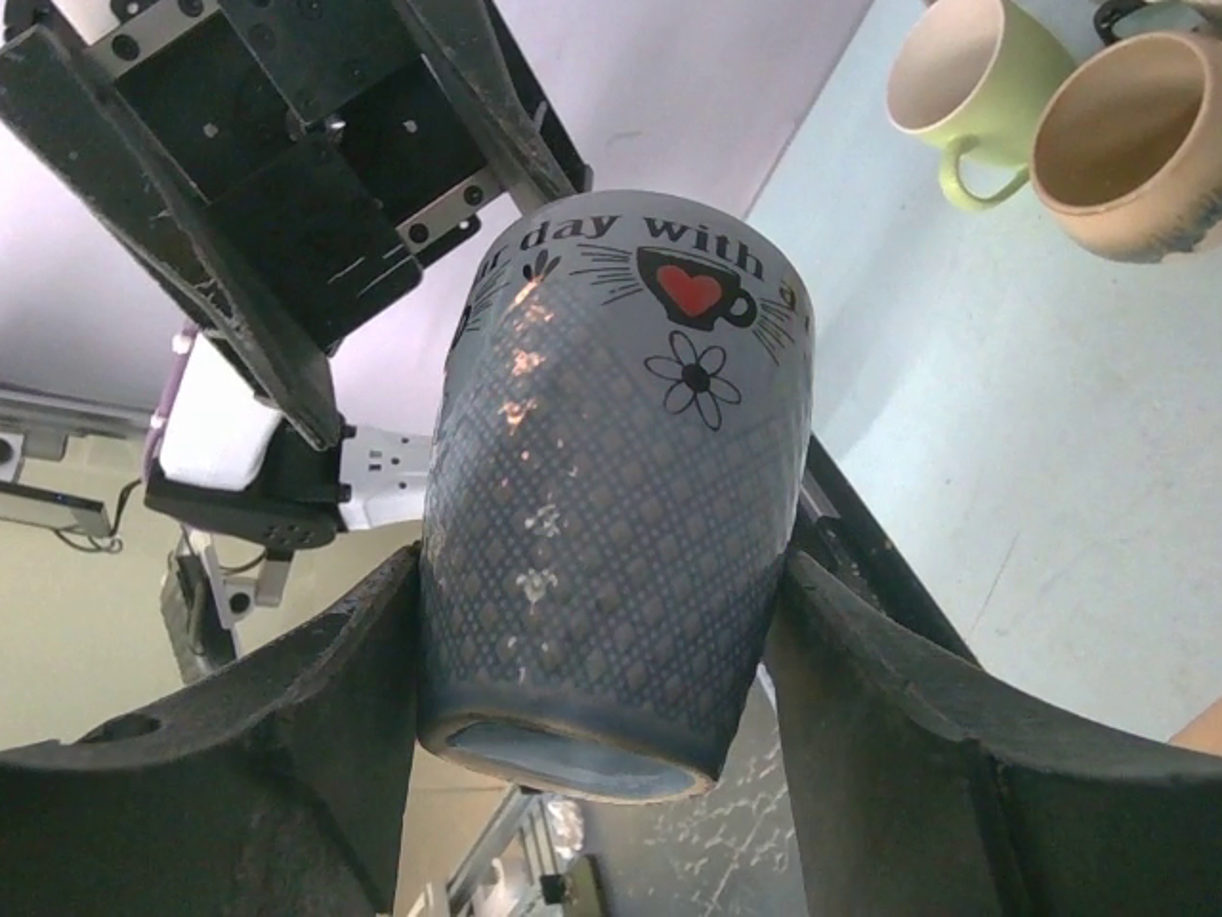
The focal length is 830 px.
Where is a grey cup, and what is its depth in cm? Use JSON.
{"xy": [631, 358], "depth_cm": 12.3}
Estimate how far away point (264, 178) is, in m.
0.223
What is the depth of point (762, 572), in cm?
12.5
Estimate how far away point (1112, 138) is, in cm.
43.1
